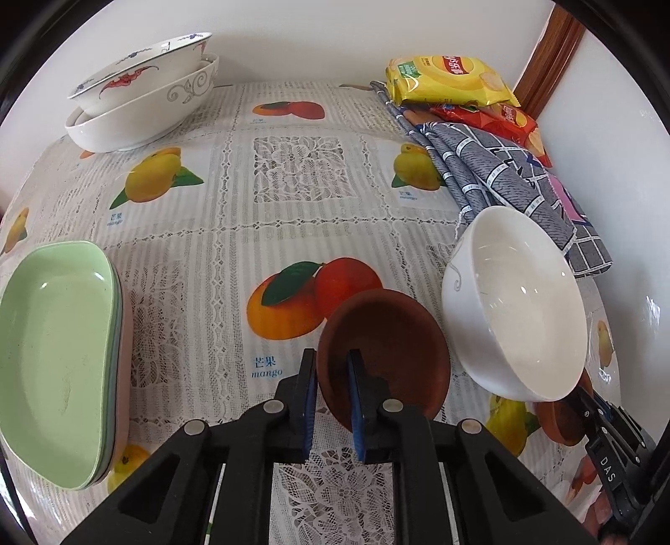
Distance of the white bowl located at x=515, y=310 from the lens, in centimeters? 15.8 centimeters
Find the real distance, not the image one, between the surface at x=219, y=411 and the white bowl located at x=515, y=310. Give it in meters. 0.208 meters
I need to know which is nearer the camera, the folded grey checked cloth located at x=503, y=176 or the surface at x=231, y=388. the surface at x=231, y=388
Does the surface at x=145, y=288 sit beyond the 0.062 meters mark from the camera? yes
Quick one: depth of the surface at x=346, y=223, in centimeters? 17.9 centimeters
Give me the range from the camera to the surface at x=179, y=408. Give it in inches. 4.4 inches
